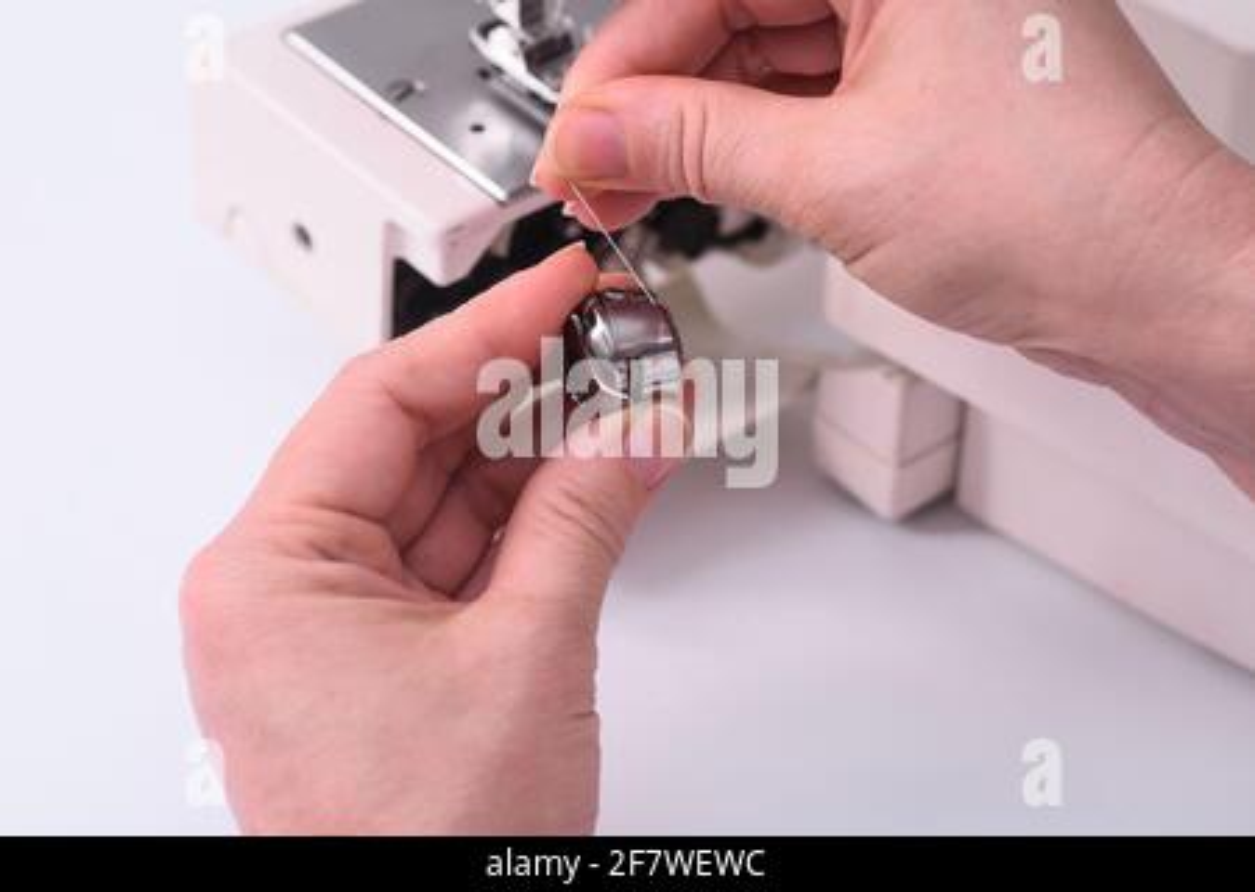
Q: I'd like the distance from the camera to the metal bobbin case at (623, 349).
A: Measured from the camera, the metal bobbin case at (623, 349) is 0.549 m away.
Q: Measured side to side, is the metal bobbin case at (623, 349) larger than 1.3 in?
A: No.
